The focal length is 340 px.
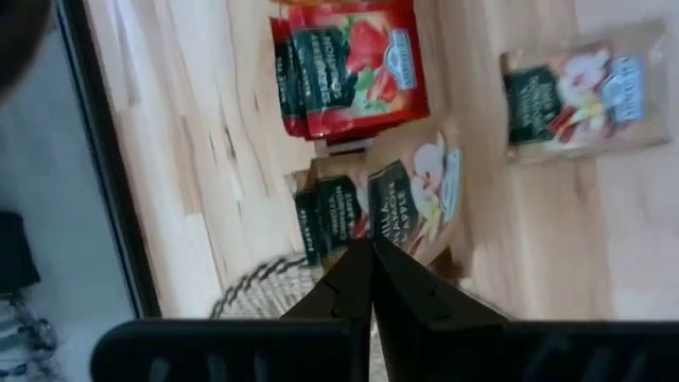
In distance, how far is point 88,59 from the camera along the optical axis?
34.4 centimetres

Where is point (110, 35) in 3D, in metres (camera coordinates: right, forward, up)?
(-0.228, 0.336, 0.157)

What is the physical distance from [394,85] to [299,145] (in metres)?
0.104

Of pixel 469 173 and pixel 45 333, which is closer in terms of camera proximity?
pixel 469 173

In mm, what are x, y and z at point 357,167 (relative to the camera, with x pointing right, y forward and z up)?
(9, 198, 16)

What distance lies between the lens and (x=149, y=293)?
366 millimetres

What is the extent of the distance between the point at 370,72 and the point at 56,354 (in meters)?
2.930

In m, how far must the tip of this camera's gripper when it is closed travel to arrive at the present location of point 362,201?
0.089

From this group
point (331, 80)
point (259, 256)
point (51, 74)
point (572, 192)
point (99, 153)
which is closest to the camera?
point (331, 80)

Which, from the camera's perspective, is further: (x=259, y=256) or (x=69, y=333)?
(x=69, y=333)

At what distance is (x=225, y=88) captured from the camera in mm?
290

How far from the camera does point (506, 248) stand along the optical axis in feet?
0.720

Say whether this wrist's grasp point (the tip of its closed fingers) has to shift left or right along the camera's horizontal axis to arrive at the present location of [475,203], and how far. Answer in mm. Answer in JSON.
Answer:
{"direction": "right", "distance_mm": 77}

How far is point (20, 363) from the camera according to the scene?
237.0cm

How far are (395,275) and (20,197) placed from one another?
9.081 feet

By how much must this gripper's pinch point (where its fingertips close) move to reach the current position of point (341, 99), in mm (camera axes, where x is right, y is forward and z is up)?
(-10, 71, 69)

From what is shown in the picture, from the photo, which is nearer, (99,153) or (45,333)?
(99,153)

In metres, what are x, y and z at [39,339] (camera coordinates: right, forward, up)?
(-1.977, 2.234, -0.949)

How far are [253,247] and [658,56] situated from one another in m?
0.297

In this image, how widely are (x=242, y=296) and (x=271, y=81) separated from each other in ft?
0.623

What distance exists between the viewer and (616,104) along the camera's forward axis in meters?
0.180

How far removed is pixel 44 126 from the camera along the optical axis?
184.6cm

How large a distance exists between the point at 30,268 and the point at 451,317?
112.10 inches

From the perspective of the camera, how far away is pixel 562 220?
20.4 centimetres

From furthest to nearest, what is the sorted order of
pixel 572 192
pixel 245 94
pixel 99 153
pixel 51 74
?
pixel 51 74
pixel 99 153
pixel 245 94
pixel 572 192

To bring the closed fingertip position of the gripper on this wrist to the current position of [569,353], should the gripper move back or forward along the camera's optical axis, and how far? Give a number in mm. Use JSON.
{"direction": "back", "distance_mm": 74}

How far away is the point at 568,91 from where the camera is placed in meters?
0.188
